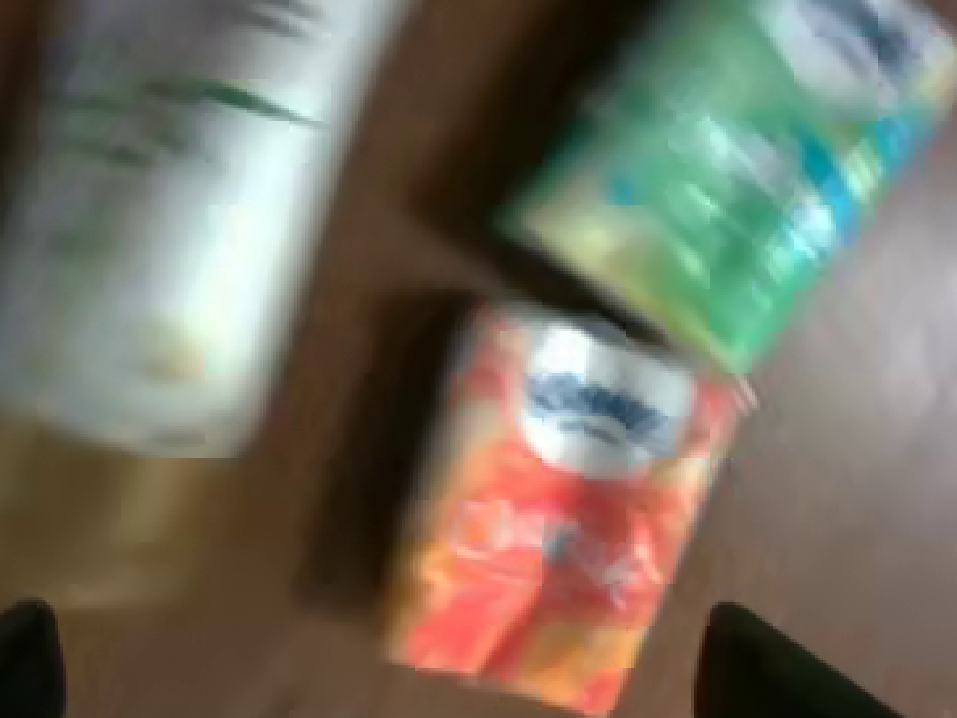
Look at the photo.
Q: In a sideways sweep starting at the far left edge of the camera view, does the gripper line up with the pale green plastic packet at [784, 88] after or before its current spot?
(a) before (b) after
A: (b)
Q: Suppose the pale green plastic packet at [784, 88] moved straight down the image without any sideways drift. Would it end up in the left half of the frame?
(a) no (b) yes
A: (a)
